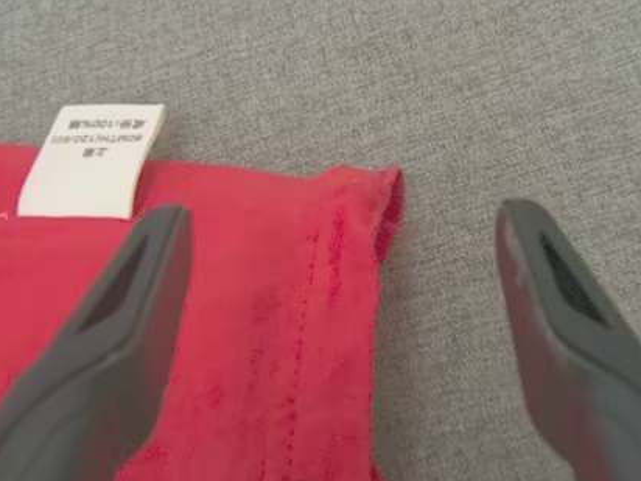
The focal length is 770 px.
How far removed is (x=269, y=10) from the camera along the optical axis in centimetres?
20.1

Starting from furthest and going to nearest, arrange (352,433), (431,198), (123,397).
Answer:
(431,198), (352,433), (123,397)

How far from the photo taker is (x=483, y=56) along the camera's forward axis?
7.04 inches

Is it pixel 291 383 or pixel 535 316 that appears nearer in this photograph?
pixel 535 316

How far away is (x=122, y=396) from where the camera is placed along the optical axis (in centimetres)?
8.6

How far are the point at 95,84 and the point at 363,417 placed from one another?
12.4 cm

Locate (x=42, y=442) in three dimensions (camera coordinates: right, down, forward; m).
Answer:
(-0.026, 0.019, 0.075)

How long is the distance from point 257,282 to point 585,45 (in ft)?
0.310

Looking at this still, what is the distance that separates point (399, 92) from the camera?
0.182 metres

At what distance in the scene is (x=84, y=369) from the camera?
0.273 feet

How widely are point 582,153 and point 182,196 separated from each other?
89mm

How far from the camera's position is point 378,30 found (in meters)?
0.189

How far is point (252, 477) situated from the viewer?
5.16 inches

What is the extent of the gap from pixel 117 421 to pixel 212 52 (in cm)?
13.4

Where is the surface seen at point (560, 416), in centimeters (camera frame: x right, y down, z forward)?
(2.7, 2.0, 8.5)

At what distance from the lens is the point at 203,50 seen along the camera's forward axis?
0.202m

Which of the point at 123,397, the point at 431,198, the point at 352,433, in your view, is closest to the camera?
the point at 123,397

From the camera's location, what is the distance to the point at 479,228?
0.165 meters

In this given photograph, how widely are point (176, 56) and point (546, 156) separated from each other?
0.331ft

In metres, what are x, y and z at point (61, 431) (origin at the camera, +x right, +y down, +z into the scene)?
(-0.025, 0.019, 0.077)

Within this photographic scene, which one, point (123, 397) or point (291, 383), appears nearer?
point (123, 397)

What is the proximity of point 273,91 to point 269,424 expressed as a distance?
0.090 metres
